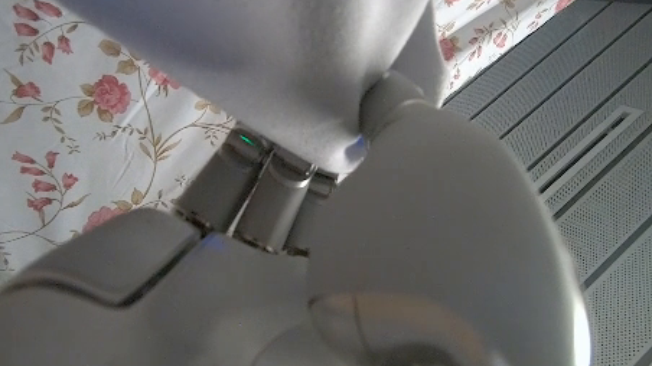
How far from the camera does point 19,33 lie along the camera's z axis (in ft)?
1.217

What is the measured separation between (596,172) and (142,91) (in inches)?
60.56

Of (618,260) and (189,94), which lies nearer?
(189,94)

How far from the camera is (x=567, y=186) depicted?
1.269 meters

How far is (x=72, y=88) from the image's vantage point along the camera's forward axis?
41.9 cm

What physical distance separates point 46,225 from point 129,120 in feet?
0.661

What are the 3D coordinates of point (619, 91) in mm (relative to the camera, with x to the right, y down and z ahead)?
(1292, -373, 1453)

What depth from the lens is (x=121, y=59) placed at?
42.8cm

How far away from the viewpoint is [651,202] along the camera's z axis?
3.696ft

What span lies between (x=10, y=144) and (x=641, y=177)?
5.706 ft

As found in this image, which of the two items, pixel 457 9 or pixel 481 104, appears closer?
pixel 457 9

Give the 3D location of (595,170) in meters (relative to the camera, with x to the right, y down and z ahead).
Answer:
(1.039, -0.043, 1.271)

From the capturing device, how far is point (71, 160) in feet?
1.498

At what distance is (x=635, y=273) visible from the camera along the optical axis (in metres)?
1.015

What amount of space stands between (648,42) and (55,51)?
2.251 meters

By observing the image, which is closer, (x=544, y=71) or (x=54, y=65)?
(x=54, y=65)

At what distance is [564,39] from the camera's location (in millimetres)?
1794

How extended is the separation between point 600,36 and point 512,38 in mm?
1457

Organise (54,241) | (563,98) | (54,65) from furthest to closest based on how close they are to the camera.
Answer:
1. (563,98)
2. (54,241)
3. (54,65)

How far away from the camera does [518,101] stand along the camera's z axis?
163.8cm

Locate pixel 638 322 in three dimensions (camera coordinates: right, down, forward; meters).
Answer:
(0.891, 0.368, 0.939)

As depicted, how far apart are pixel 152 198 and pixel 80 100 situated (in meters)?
0.171

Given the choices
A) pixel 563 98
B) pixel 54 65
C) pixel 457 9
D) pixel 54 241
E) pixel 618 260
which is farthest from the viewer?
pixel 563 98
